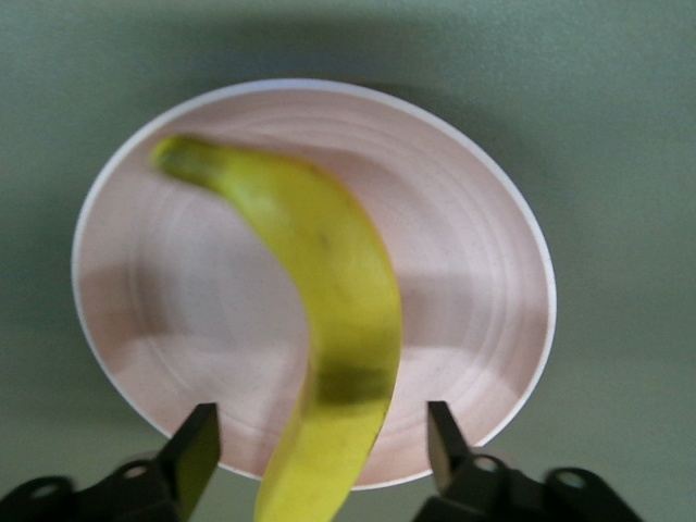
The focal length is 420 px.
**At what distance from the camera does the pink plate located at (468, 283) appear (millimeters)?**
176 mm.

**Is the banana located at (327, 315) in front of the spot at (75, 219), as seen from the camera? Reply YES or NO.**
YES.

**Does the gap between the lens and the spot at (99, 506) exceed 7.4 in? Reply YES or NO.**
NO.

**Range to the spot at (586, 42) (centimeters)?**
14.2 cm.

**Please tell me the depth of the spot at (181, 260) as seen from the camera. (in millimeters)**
181 mm.

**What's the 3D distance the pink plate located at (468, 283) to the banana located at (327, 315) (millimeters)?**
67 mm.

